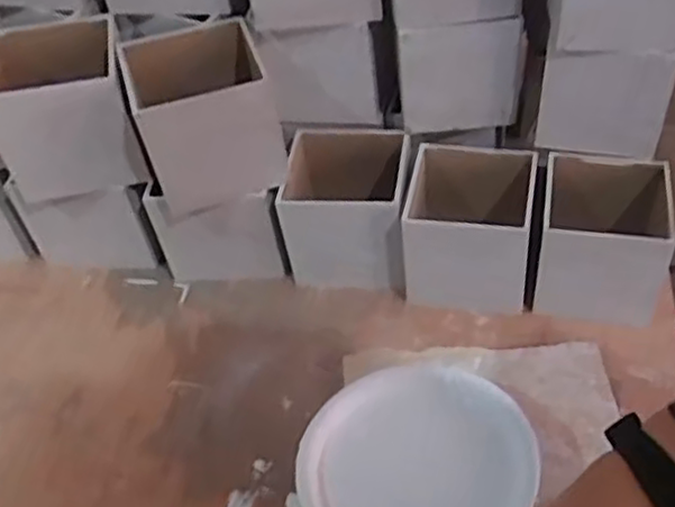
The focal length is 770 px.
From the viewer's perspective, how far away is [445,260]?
67.5 centimetres

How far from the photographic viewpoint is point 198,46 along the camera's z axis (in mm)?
700

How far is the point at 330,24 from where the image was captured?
695 millimetres

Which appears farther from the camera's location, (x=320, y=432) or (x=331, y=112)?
(x=331, y=112)

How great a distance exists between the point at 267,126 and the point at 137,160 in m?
0.13

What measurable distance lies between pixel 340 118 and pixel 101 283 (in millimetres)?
292

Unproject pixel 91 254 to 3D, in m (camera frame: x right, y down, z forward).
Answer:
(-0.242, 0.003, 0.807)

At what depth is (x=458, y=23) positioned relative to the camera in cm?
66.6

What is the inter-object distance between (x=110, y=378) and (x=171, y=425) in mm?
82

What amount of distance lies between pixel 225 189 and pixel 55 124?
14.5 centimetres

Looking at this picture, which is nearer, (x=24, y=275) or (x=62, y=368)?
(x=62, y=368)

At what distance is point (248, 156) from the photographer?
0.66 meters

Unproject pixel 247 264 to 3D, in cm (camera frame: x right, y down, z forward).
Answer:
(-8.6, 1.2, 77.2)

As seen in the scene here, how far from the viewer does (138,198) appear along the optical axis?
2.487 ft

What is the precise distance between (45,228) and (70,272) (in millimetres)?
51

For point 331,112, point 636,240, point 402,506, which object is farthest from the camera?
point 331,112

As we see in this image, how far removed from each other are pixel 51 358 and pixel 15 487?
131 mm

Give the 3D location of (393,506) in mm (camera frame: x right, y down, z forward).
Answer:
(40, 181, 538)

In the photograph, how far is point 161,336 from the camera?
29.03 inches

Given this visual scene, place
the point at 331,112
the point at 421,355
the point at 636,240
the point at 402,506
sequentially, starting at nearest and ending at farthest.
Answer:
the point at 402,506 < the point at 636,240 < the point at 421,355 < the point at 331,112

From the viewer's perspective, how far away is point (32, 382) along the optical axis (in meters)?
0.73

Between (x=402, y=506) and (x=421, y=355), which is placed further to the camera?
(x=421, y=355)

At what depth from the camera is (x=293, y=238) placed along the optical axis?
0.72 meters
